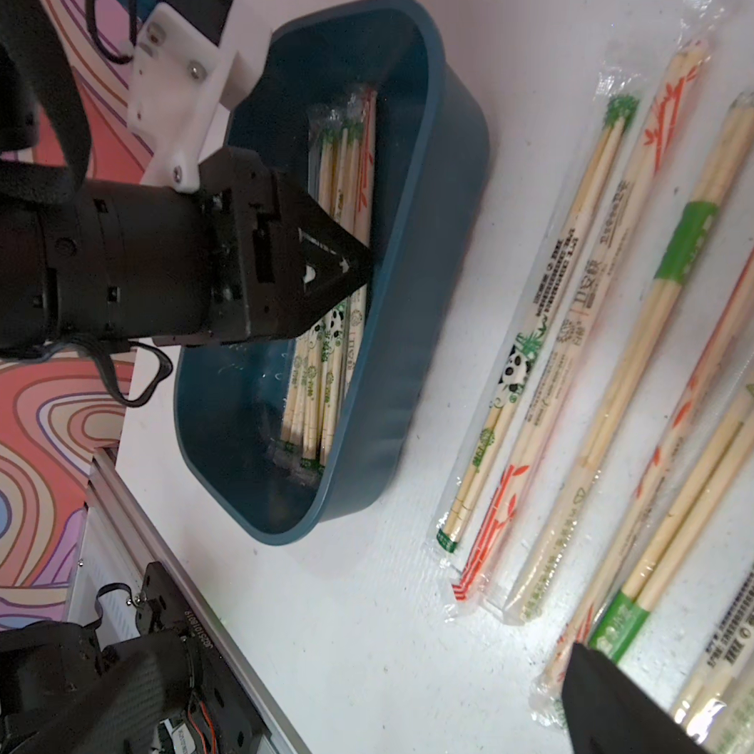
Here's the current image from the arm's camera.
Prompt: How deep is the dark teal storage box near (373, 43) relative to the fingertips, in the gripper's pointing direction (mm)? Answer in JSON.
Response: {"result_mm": 219}

